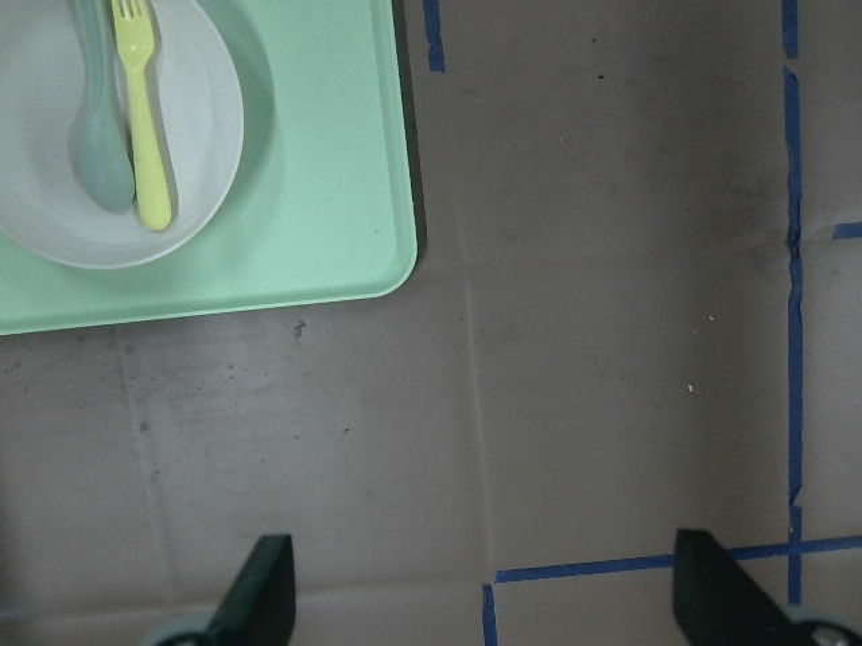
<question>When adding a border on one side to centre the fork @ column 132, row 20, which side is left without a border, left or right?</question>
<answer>Right</answer>
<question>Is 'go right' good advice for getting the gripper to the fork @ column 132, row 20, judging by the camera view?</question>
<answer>No</answer>
